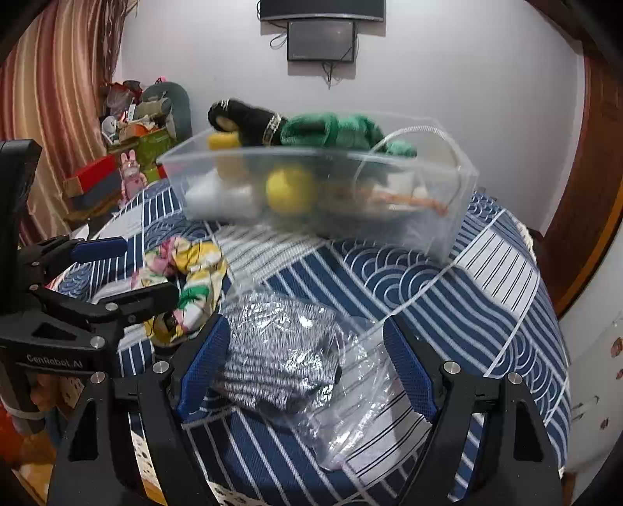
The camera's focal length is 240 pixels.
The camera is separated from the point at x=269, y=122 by 14.6cm.
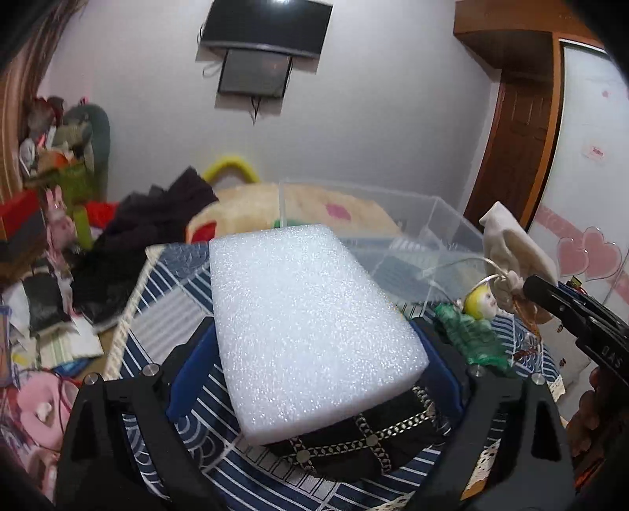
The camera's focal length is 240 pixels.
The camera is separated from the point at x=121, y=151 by 111.0cm.
